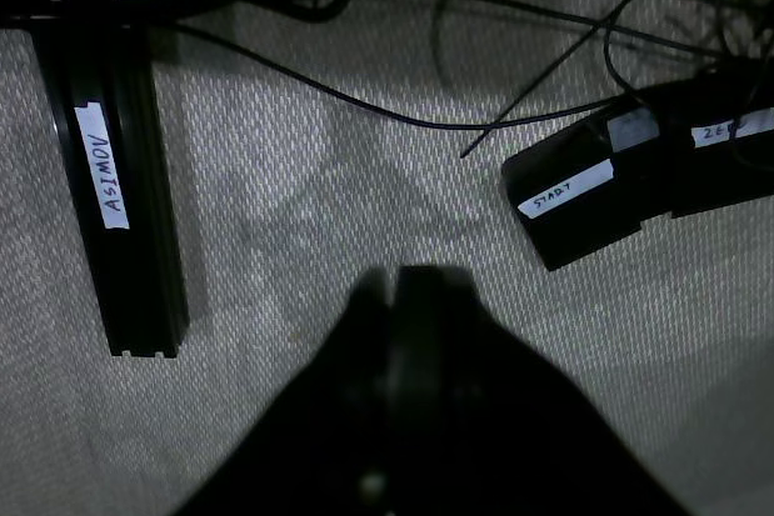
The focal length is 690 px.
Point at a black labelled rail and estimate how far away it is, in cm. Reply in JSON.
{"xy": [108, 205], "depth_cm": 50.4}
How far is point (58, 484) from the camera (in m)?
0.701
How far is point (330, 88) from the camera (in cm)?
51.5
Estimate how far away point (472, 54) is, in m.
0.513
